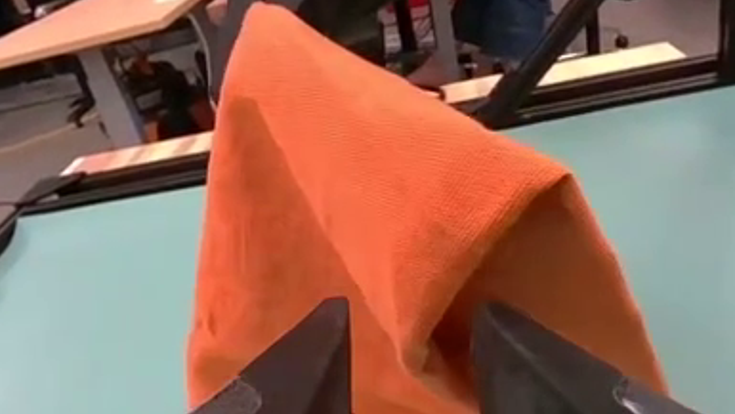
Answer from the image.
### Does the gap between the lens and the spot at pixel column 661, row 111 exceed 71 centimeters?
no

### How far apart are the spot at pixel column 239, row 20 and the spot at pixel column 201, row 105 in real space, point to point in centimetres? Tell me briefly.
Just about 220.8 centimeters.

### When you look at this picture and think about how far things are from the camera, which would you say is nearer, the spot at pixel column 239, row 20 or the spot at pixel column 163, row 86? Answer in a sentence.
The spot at pixel column 239, row 20 is the nearer one.

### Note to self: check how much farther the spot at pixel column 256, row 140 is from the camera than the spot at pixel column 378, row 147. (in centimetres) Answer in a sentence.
The spot at pixel column 256, row 140 is farther by 3.8 centimeters.

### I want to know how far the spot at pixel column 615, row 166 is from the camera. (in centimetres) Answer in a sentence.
The camera is 49.2 centimeters from the spot at pixel column 615, row 166.

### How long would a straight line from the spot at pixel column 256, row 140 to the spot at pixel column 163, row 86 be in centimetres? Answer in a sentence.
The distance is about 221.3 centimeters.

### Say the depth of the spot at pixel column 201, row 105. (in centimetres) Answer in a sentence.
It's roughly 228.7 centimeters from the lens.

